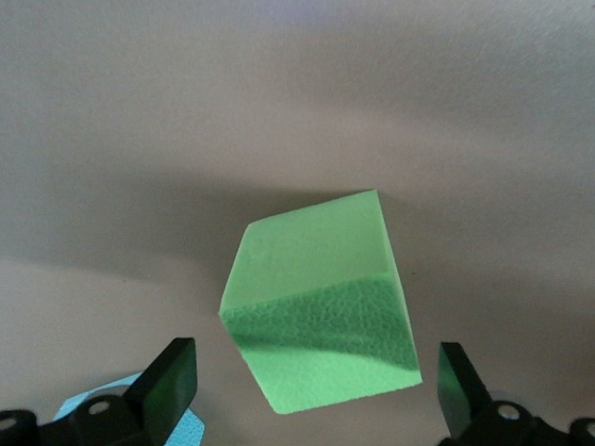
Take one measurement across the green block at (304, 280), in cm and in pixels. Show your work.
True size ≈ 7.9 cm
Opposite edges: (287, 213), (337, 402)
Apparent size = √((337 − 287)² + (402 − 213)²) = 196 px
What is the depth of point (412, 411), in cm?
26.1
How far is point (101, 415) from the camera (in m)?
0.101
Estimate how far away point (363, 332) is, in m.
0.140
